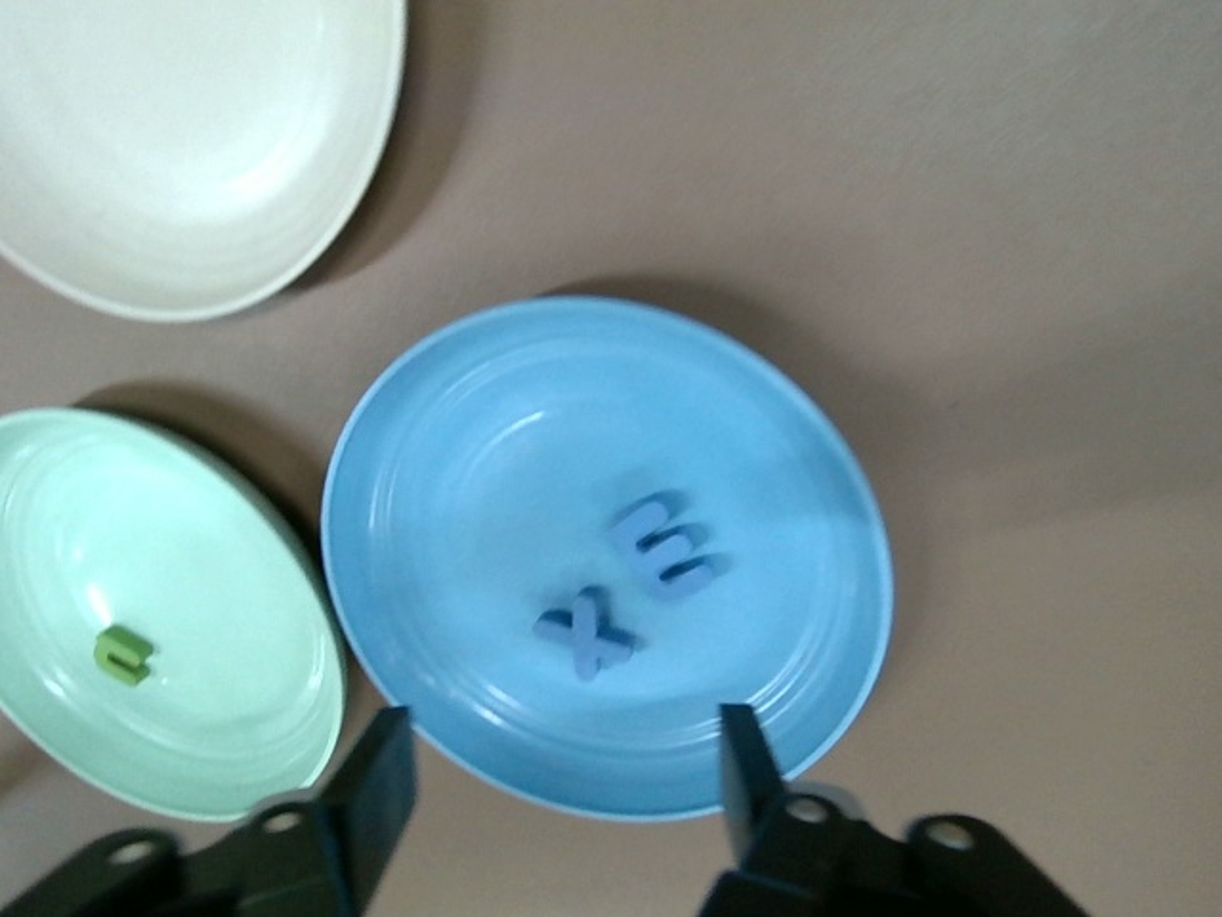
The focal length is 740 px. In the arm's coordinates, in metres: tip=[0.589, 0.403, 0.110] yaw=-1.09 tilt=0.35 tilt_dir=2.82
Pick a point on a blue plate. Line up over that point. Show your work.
Blue plate: at (800, 497)
Where the gripper would land: (655, 532)
Offset right in the picture ≈ 0.048 m
Offset up in the picture ≈ 0.016 m
Picture right, in the arm's axes = (cos(yaw), sin(yaw)) = (cos(-1.09), sin(-1.09)) = (0.462, -0.887)
Picture up, in the arm's axes = (-sin(yaw), cos(yaw)) = (0.887, 0.462)
Move = offset right * picture right + offset up * picture up = 0.048 * (0.462, -0.887) + 0.016 * (0.887, 0.462) = (0.036, -0.035) m
Goal = tip + move = (0.589, 0.403) + (0.036, -0.035) = (0.625, 0.368) m
Length of the move = sqrt(0.036^2 + (-0.035)^2) = 0.050 m
Already lined up (within 0.02 m)? 0.050 >= 0.02, so no
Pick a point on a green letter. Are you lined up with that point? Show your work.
Green letter: at (123, 656)
Where the gripper would land: (655, 532)
Offset right in the picture ≈ -0.256 m
Offset up in the picture ≈ -0.093 m
Picture right, in the arm's axes = (cos(yaw), sin(yaw)) = (cos(-1.09), sin(-1.09)) = (0.462, -0.887)
Picture up, in the arm's axes = (-sin(yaw), cos(yaw)) = (0.887, 0.462)
Move = offset right * picture right + offset up * picture up = -0.256 * (0.462, -0.887) + (-0.093) * (0.887, 0.462) = (-0.201, 0.184) m
Goal = tip + move = (0.589, 0.403) + (-0.201, 0.184) = (0.388, 0.587) m
Length of the move = sqrt((-0.201)^2 + 0.184^2) = 0.273 m
Lined up (within 0.02 m)? 0.273 >= 0.02, so no
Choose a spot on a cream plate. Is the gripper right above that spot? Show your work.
Cream plate: at (191, 136)
Where the gripper would land: (655, 532)
Offset right in the picture ≈ -0.167 m
Offset up in the picture ≈ 0.131 m
Picture right, in the arm's axes = (cos(yaw), sin(yaw)) = (cos(-1.09), sin(-1.09)) = (0.462, -0.887)
Picture up, in the arm's axes = (-sin(yaw), cos(yaw)) = (0.887, 0.462)
Move = offset right * picture right + offset up * picture up = -0.167 * (0.462, -0.887) + 0.131 * (0.887, 0.462) = (0.039, 0.209) m
Goal = tip + move = (0.589, 0.403) + (0.039, 0.209) = (0.628, 0.612) m
Length of the move = sqrt(0.039^2 + 0.209^2) = 0.213 m
Lined up (within 0.02 m)? 0.213 >= 0.02, so no
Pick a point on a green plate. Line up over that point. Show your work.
Green plate: at (230, 574)
Where the gripper would land: (655, 532)
Offset right in the picture ≈ -0.189 m
Offset up in the picture ≈ -0.043 m
Picture right, in the arm's axes = (cos(yaw), sin(yaw)) = (cos(-1.09), sin(-1.09)) = (0.462, -0.887)
Picture up, in the arm's axes = (-sin(yaw), cos(yaw)) = (0.887, 0.462)
Move = offset right * picture right + offset up * picture up = -0.189 * (0.462, -0.887) + (-0.043) * (0.887, 0.462) = (-0.125, 0.148) m
Goal = tip + move = (0.589, 0.403) + (-0.125, 0.148) = (0.464, 0.551) m
Length of the move = sqrt((-0.125)^2 + 0.148^2) = 0.194 m
Already lined up (within 0.02 m)? 0.194 >= 0.02, so no
